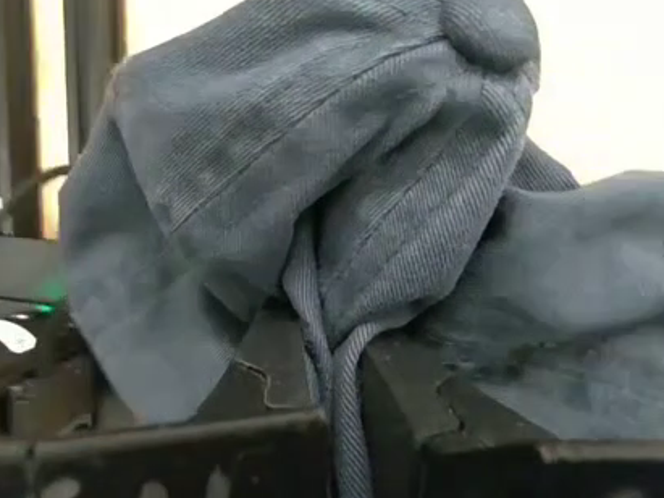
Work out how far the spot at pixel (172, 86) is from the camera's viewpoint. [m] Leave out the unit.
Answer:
0.096
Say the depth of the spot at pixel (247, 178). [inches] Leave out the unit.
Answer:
3.6
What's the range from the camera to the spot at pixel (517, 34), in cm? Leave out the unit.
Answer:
9.0
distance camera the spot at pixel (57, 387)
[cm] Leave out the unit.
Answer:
21.4
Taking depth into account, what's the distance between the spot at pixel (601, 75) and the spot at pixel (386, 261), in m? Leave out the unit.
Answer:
0.154
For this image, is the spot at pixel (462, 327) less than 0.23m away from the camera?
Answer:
Yes.
